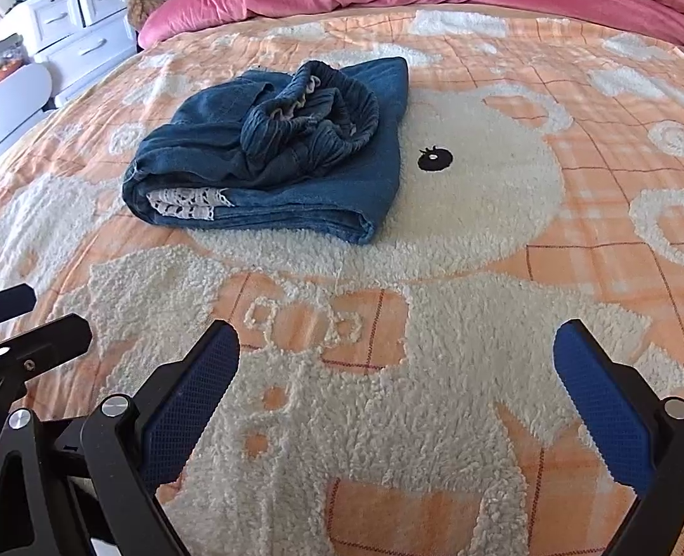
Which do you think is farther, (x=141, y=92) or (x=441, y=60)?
(x=141, y=92)

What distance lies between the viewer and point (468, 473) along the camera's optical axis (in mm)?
131

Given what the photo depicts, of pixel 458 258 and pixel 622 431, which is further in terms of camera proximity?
pixel 458 258

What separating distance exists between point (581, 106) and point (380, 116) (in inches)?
7.77

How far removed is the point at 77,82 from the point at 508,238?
166.5cm

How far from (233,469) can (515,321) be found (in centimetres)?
14.2

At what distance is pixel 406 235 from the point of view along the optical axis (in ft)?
0.71

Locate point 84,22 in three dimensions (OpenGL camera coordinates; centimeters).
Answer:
(-109.7, 94.6, -106.4)

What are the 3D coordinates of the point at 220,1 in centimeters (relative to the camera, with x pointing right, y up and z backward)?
(-31.8, 64.0, -73.2)

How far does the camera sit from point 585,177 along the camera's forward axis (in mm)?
223

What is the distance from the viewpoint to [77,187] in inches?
12.98

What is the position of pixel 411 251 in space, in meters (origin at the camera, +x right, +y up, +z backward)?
(0.037, 0.014, -0.209)

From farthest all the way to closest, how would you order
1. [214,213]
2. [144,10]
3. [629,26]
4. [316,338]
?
[144,10], [629,26], [214,213], [316,338]

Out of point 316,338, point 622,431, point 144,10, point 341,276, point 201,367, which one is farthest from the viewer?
point 144,10

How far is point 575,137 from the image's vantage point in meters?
0.26

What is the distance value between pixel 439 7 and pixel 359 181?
2.119 ft

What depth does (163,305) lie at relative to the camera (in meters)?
0.21

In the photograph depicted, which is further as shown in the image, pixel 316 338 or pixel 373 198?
pixel 373 198

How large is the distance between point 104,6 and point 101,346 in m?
1.69

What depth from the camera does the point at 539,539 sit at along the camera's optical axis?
0.11m

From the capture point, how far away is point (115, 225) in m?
0.27

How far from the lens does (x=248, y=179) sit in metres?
0.23

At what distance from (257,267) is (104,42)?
1669 millimetres
